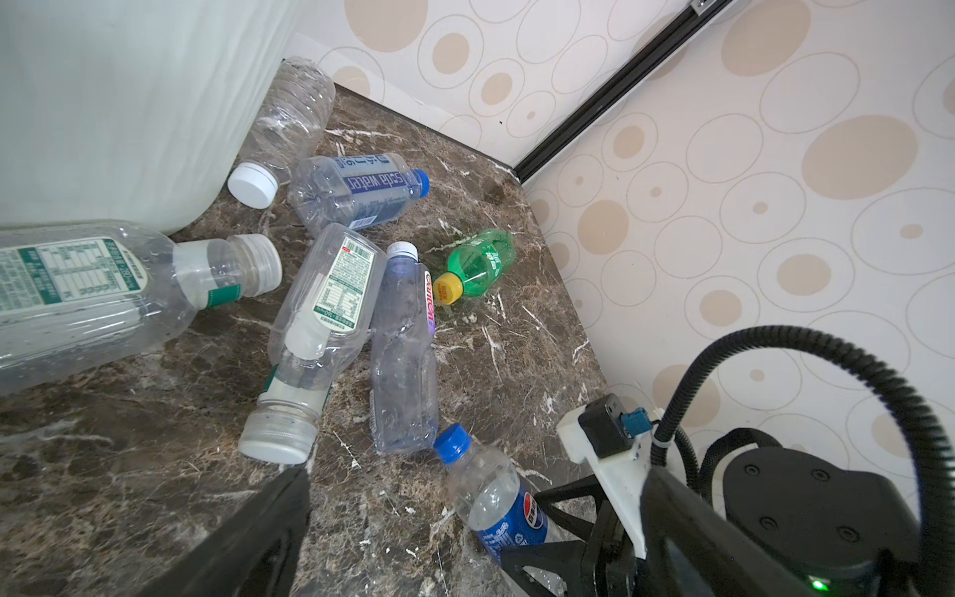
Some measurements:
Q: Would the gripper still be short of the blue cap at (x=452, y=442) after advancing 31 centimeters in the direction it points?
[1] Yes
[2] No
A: 2
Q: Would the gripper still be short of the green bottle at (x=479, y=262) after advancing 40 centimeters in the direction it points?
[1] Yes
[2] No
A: 2
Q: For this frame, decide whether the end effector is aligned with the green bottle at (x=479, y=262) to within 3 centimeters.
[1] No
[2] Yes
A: 1
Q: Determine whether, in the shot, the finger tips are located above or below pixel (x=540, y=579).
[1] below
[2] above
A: 2
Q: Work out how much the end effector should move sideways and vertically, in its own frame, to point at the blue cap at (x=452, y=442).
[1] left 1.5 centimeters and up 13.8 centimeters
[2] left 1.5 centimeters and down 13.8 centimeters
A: 2
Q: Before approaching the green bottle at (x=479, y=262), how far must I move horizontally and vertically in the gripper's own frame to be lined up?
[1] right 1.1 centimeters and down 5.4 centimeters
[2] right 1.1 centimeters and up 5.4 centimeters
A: 1
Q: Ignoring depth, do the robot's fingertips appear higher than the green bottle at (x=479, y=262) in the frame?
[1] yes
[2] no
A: 2
